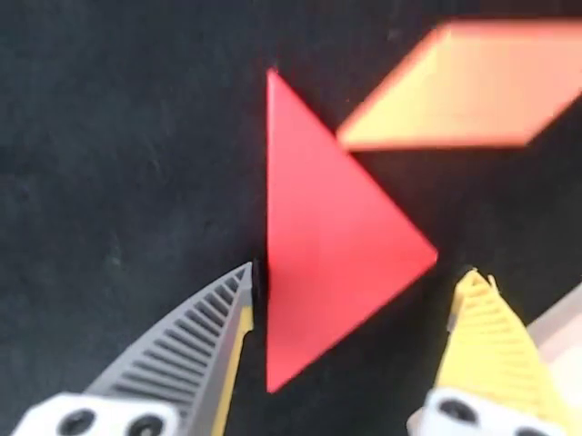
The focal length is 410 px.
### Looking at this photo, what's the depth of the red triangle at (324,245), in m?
0.126 metres.

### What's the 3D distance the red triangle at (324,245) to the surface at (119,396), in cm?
6.9 centimetres.

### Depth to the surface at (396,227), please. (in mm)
125 millimetres.

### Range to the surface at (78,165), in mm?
118 millimetres.

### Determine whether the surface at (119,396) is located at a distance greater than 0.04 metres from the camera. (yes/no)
Yes.

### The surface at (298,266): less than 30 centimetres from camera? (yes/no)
Yes.

